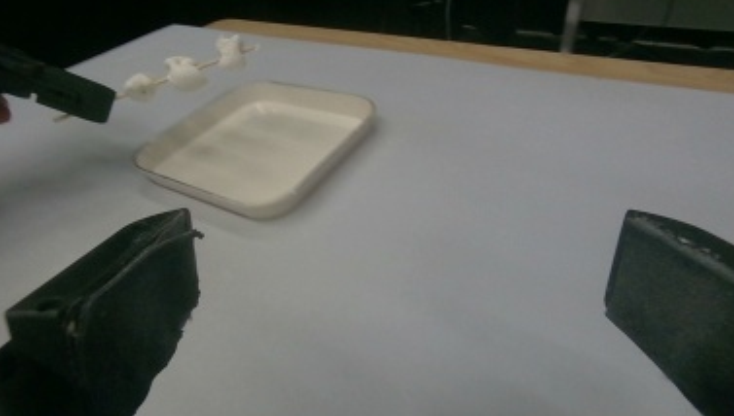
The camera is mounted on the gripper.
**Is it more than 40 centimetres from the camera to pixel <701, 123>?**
no

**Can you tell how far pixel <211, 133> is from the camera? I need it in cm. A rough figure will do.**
about 36 centimetres

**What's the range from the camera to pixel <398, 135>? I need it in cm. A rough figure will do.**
about 33 centimetres

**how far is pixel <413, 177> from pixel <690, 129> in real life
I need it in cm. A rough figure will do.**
about 20 centimetres

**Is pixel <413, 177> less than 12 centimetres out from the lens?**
no

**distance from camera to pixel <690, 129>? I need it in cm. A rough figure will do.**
about 30 centimetres

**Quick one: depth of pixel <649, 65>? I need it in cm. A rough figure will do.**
about 42 centimetres

